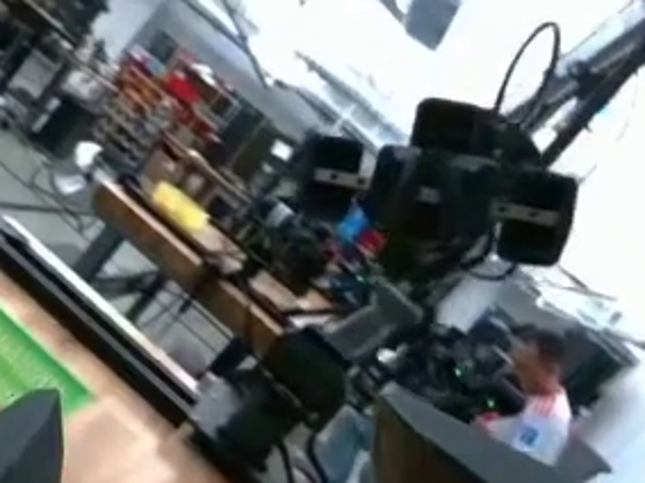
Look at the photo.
foreground pick, pixel (523, 481) vs pixel (456, 119): pixel (523, 481)
estimated depth of pixel (119, 144) (mm): 4915
distance from camera to pixel (425, 5) (mm): 4805
far object pixel (178, 71) vs pixel (247, 447): pixel (178, 71)
pixel (151, 370) z distance from camera (mm): 758
est. distance pixel (456, 119) to pixel (119, 144) (mm): 4594
